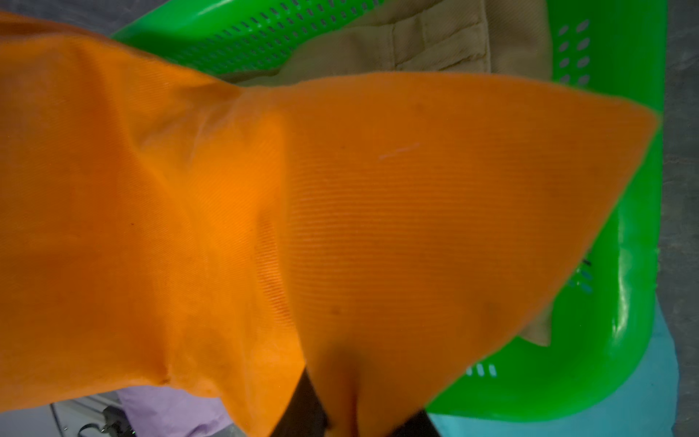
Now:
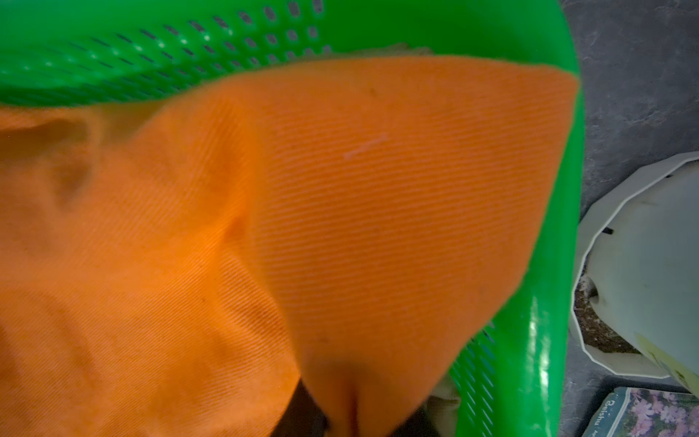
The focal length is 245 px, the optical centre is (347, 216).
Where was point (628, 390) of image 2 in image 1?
out of view
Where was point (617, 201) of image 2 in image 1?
out of view
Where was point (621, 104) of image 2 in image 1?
out of view
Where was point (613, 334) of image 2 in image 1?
out of view
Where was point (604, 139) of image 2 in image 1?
out of view
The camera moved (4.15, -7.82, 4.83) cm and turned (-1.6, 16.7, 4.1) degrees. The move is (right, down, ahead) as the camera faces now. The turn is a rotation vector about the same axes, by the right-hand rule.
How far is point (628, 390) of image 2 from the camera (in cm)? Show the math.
Same point in image 1: out of view, so can't triangulate
Depth ≈ 21.5 cm
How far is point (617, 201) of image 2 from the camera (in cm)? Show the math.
Same point in image 1: out of view, so can't triangulate
Depth ≈ 16.0 cm
